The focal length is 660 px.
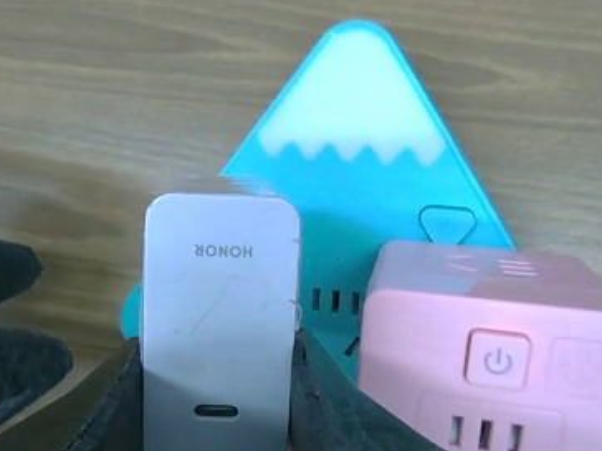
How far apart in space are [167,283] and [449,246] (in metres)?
0.11

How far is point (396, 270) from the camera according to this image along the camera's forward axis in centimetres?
16.4

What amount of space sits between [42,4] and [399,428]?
257mm

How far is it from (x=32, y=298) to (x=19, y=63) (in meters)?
0.10

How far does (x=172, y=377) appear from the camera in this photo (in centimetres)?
11.6

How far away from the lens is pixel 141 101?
0.27m

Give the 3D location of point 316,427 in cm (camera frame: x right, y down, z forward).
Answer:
(0.2, 2.8, 9.0)

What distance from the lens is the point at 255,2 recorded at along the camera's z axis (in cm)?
26.3

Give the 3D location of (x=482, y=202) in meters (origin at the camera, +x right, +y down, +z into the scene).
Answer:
(0.054, -0.007, 0.202)

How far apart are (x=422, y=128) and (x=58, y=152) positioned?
6.04 inches

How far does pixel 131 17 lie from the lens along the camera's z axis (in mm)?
270

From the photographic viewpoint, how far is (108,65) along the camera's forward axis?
0.885 feet

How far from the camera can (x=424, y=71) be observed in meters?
0.25

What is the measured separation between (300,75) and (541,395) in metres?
0.12

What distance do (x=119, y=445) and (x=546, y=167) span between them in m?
0.19

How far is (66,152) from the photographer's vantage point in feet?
0.88

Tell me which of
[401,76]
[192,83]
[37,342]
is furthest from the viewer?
[192,83]

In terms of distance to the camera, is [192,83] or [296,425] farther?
[192,83]

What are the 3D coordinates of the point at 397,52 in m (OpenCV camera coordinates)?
(0.029, -0.052, 0.202)

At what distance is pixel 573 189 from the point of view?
239 millimetres

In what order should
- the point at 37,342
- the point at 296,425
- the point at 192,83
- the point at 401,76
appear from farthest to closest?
1. the point at 192,83
2. the point at 401,76
3. the point at 37,342
4. the point at 296,425

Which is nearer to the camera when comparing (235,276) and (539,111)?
(235,276)
